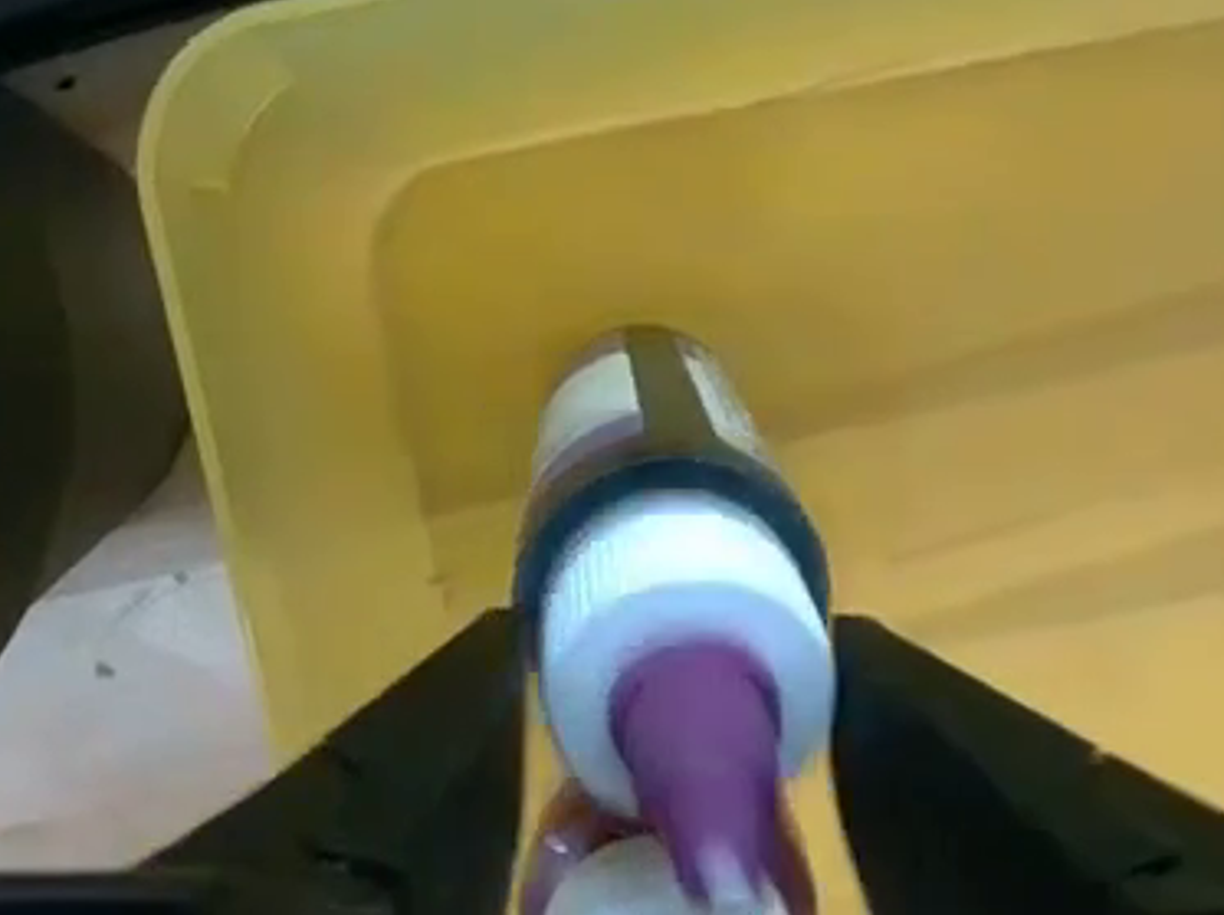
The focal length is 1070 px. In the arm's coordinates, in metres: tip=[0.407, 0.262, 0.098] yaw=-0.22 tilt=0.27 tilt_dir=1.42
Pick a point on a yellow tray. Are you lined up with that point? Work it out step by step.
Yellow tray: pixel (1110, 182)
Where the gripper would land: (697, 670)
Offset right in the image: about 0.074 m
Offset up in the image: about 0.065 m
Image right, in the arm's axes = (cos(yaw), sin(yaw)) = (cos(-0.22), sin(-0.22)) = (0.976, -0.218)
Image up, in the arm's axes = (-sin(yaw), cos(yaw)) = (0.218, 0.976)
Move = offset right * image right + offset up * image up = 0.074 * (0.976, -0.218) + 0.065 * (0.218, 0.976) = (0.086, 0.047) m
Goal = tip + move = (0.407, 0.262) + (0.086, 0.047) = (0.493, 0.309) m
Length of the move = sqrt(0.086^2 + 0.047^2) = 0.098 m
Lined up (within 0.02 m)? 0.098 >= 0.02, so no
